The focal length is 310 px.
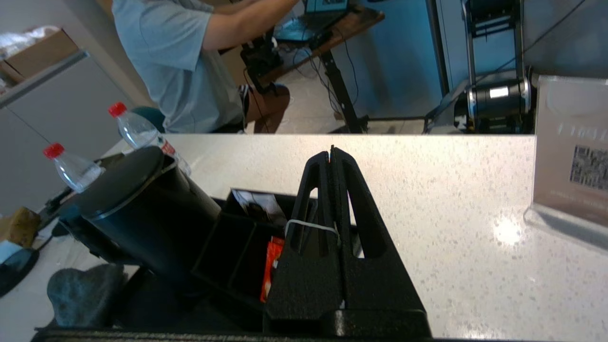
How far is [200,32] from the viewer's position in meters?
0.940

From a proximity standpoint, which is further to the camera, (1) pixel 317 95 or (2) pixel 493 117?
(1) pixel 317 95

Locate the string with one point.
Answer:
(310, 224)

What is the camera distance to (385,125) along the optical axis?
1814 mm

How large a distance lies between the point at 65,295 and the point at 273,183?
0.420m

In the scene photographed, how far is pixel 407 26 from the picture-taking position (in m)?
1.416

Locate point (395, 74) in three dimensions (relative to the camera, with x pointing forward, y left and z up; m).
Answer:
(1.619, -0.473, 0.520)

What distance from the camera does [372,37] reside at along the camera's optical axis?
153.8 centimetres

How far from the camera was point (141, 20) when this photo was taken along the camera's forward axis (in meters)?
0.929

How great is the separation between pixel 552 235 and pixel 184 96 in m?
1.162

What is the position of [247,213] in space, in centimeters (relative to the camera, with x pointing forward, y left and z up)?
(42.4, 8.1, -5.6)

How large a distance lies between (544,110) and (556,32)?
1244 millimetres

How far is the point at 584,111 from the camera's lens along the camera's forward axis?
227 millimetres

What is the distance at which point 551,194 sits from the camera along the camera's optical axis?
0.973 ft

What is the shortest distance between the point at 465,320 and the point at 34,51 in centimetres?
235.8

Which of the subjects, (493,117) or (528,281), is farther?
(493,117)

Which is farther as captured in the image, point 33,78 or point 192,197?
point 33,78

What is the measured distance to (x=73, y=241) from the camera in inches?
28.30
